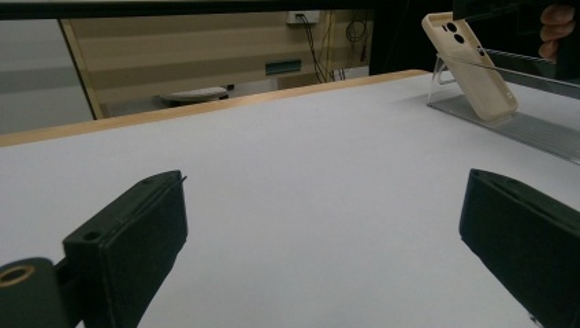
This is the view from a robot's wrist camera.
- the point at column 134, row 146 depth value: 318mm
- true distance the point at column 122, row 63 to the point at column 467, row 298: 1405mm
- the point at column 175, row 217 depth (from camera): 84mm
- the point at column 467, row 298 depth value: 168mm
